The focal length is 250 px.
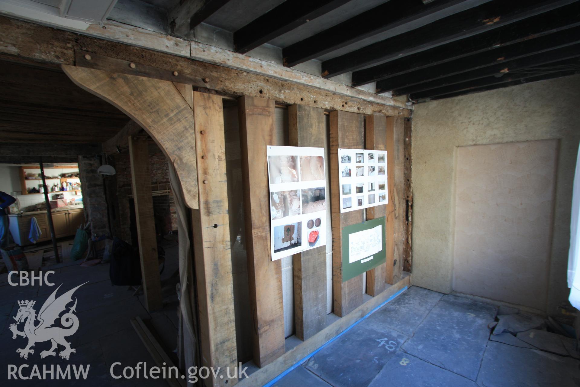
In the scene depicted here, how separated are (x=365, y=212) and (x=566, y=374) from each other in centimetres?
215

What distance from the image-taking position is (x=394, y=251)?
3.49 metres

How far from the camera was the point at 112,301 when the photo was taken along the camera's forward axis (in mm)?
3766

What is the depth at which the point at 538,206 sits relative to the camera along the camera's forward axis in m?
2.95

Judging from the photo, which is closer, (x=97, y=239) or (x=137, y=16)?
(x=137, y=16)

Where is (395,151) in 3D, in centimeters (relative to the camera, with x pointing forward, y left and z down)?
(338, -140, -56)

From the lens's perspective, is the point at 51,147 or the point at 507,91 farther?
the point at 51,147

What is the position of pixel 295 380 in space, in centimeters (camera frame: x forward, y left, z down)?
(214, -5, 157)

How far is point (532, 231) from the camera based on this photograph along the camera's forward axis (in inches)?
118

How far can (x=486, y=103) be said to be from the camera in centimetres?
313

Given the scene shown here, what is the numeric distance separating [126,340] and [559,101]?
212 inches

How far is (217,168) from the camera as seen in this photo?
1.77 m

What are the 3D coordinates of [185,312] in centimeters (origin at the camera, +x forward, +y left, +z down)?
(189, 78, 88)

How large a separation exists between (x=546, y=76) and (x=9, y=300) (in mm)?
7801

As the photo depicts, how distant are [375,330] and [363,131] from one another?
2.27 metres

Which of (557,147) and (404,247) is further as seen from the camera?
(404,247)

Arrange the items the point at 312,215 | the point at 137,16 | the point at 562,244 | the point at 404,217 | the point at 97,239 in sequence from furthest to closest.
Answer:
1. the point at 97,239
2. the point at 404,217
3. the point at 562,244
4. the point at 312,215
5. the point at 137,16

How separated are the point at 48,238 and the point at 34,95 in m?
7.69

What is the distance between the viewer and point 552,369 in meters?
2.21

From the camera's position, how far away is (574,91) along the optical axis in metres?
2.64

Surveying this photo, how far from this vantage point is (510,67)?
7.63 ft

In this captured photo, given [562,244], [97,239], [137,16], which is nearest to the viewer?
[137,16]

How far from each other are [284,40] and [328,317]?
8.74 feet
